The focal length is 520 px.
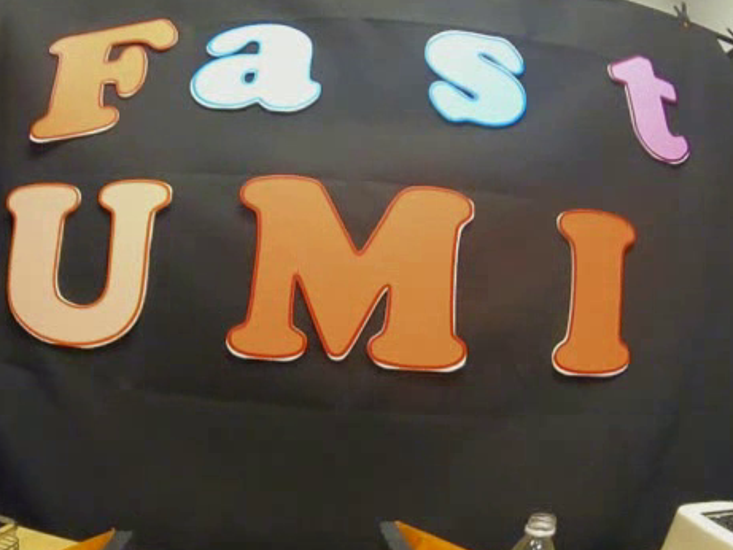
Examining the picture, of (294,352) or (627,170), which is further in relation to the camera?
(627,170)

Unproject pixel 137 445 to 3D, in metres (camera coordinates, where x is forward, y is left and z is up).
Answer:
(0.722, 0.363, -0.318)

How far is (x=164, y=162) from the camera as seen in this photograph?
845 millimetres

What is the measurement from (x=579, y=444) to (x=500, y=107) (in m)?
0.712

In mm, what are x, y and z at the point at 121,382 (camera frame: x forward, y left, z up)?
(743, 395, -200)

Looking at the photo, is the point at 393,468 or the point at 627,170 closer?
the point at 393,468

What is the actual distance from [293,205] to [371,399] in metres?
0.380

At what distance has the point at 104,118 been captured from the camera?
865 mm

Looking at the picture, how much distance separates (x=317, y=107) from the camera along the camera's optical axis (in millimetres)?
898

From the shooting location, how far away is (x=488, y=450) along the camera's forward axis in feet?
2.531

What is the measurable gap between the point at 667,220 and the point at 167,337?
997mm

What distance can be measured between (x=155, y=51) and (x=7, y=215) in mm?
497

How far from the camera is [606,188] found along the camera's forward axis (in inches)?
36.07

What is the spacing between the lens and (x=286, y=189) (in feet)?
2.770

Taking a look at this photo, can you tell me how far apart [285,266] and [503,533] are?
2.078 ft

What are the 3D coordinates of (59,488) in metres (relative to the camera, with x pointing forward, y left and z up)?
(0.690, 0.515, -0.426)

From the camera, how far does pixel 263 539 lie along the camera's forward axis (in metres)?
0.708

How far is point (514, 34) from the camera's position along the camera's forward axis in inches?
39.45

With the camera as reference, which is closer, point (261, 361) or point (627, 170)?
point (261, 361)

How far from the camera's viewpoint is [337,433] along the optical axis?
0.757 meters

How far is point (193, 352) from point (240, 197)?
1.004 ft
